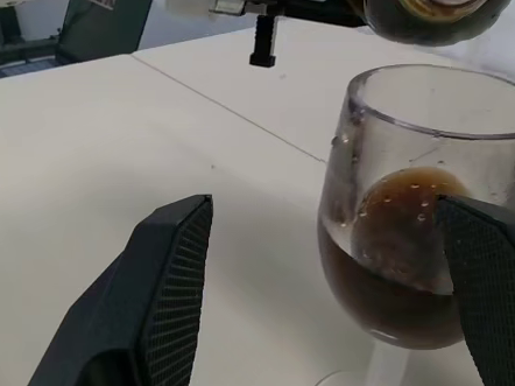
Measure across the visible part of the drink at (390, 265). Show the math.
Real size ≈ 5.5 cm
Endpoints: (387, 341), (394, 174)
Apparent size = √((394 - 387)² + (341 - 174)²) = 167 px
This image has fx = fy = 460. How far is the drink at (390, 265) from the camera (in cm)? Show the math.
Distance = focal length · real size / apparent size = 460 · 5.5 / 167 = 15.1 cm
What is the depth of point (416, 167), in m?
0.13
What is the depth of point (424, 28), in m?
0.15
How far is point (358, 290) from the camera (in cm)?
14.9
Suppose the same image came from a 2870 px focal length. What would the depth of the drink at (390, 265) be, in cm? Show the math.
Distance = focal length · real size / apparent size = 2870 · 5.5 / 167 = 94.5 cm
